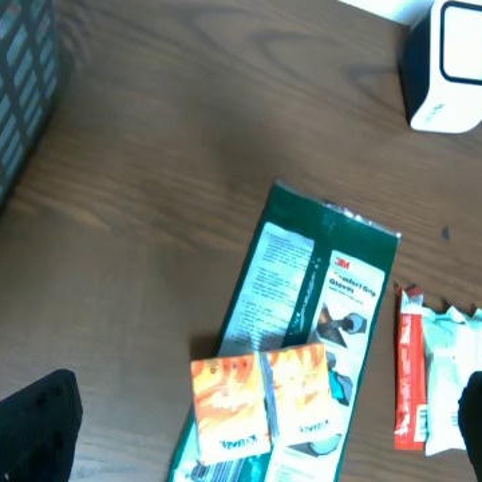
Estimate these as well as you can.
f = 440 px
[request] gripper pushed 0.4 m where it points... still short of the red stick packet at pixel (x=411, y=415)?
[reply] no
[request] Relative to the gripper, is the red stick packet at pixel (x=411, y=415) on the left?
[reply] no
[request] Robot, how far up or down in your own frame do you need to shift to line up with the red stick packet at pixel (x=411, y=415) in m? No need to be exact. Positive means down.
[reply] 0.24
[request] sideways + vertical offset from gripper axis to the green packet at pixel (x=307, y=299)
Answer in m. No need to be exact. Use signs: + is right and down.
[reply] [0.04, 0.15]
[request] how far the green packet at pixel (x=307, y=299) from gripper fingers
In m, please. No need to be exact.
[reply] 0.31
